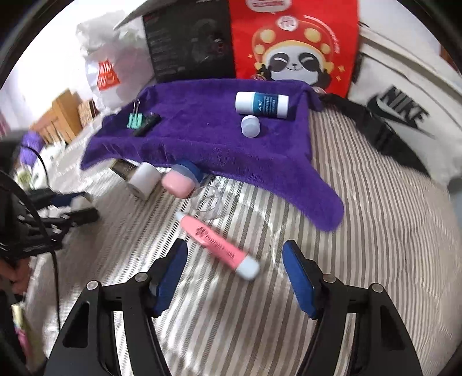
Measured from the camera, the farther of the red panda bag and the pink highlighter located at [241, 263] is the red panda bag.
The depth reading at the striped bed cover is 0.096 metres.
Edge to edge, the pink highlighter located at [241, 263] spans 0.014 metres.
